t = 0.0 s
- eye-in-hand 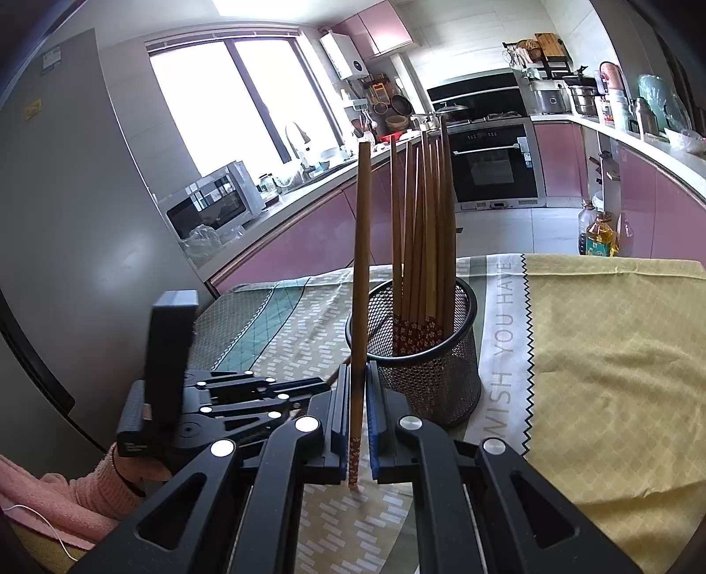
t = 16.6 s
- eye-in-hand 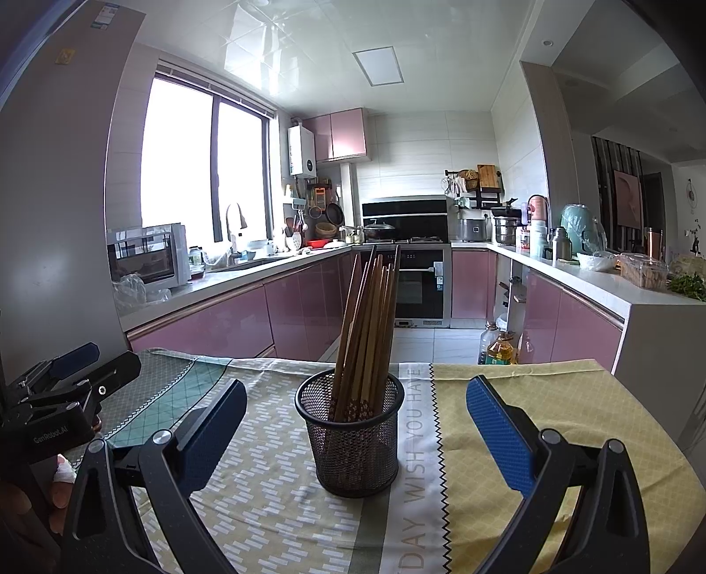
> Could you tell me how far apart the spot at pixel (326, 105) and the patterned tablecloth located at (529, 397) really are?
roughly 283.6 centimetres
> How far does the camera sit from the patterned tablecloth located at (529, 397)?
roughly 29.6 centimetres
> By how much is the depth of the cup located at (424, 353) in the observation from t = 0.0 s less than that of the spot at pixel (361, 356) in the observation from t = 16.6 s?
10.3 centimetres
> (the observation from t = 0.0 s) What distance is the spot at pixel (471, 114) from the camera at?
roughly 175.6 centimetres
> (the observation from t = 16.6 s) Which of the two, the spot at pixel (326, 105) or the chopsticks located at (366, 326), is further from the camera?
the spot at pixel (326, 105)
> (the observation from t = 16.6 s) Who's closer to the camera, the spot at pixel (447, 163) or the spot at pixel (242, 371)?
the spot at pixel (242, 371)
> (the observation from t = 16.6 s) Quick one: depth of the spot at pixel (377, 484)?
roughly 20.3 centimetres
